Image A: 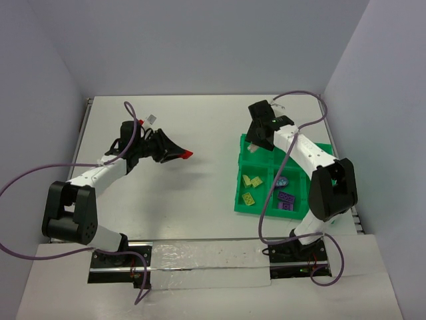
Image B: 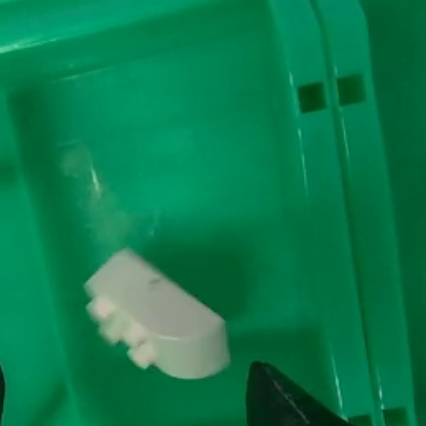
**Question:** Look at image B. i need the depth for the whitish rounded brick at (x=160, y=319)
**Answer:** 21.3 cm

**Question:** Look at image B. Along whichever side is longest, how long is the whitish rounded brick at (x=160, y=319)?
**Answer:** 5.5 cm

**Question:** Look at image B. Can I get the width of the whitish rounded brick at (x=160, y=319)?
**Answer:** 2.9 cm

